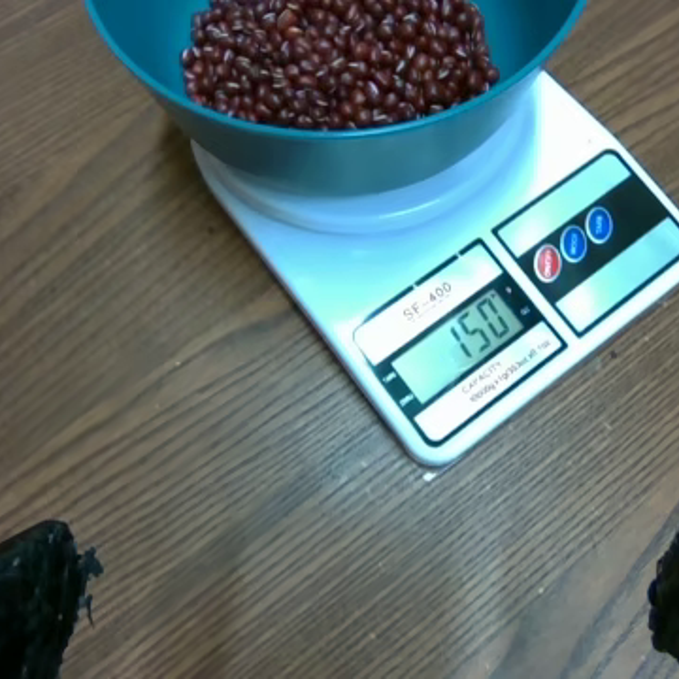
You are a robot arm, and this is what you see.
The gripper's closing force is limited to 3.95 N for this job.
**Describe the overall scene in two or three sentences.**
A white digital kitchen scale sits on a brown wood-grain surface, with a teal bowl of small dark red beans resting on it. The scale's screen reads 150. Dark gripper tips are partly visible at the lower left and right edges of the picture.

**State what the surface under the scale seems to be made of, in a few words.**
Wood, or a wood-grain material

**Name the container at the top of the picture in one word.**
Bowl

**How close are the fingertips to the display @ [480, 331], distance-wise, in millimeters? No need to be exact. Return JSON.**
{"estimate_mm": 154}

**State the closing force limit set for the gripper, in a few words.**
3.95 N

